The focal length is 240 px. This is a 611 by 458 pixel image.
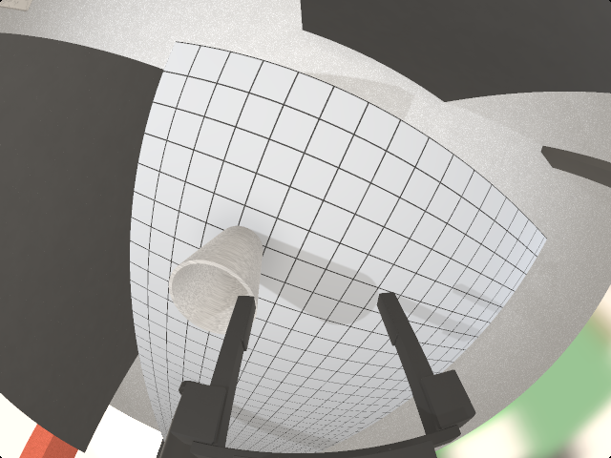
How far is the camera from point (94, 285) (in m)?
0.589

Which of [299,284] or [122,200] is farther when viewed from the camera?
[122,200]

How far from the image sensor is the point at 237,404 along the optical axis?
402 mm

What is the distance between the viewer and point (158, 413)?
0.499 meters

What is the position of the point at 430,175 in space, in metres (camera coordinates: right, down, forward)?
(0.129, -0.056, 0.218)

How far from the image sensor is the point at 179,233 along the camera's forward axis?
247 millimetres

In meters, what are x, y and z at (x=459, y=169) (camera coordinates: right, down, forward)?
(0.167, -0.065, 0.214)

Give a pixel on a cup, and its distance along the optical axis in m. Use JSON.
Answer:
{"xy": [214, 285], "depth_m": 0.220}

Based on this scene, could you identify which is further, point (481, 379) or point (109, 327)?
point (481, 379)

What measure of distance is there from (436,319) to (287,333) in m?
0.218

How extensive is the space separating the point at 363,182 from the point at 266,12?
0.867 meters

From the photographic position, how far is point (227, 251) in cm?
17.7

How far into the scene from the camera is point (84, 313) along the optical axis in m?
0.536

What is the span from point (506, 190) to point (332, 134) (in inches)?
44.86

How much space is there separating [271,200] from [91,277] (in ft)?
2.596

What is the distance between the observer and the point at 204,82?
186 millimetres

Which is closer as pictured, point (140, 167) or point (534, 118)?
point (140, 167)

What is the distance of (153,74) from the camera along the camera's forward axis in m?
0.512
